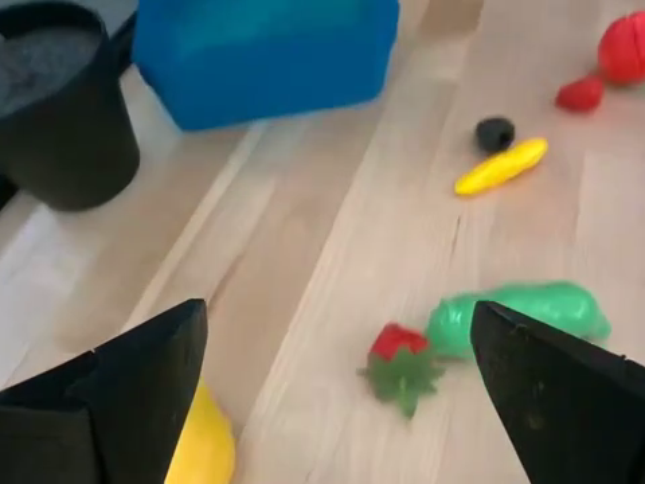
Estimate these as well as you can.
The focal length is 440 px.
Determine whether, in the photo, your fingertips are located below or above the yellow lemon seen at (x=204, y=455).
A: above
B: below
A: above
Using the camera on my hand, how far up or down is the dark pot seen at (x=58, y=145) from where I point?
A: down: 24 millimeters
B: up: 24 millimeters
B: up: 24 millimeters
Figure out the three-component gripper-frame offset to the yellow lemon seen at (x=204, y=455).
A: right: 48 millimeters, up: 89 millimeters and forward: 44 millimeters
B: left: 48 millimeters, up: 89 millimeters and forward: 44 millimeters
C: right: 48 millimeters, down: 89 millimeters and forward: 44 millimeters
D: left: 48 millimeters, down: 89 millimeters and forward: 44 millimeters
D: left: 48 millimeters, down: 89 millimeters and forward: 44 millimeters
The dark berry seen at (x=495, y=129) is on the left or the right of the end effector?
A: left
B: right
B: right
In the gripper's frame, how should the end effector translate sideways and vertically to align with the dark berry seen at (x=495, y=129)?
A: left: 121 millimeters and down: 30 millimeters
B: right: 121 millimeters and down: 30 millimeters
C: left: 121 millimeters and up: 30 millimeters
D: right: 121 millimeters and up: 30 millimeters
D: right: 121 millimeters and up: 30 millimeters
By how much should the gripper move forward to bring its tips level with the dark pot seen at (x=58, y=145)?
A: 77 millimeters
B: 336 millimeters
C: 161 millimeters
C: 161 millimeters
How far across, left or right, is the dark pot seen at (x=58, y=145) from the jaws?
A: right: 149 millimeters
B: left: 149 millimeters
B: left: 149 millimeters
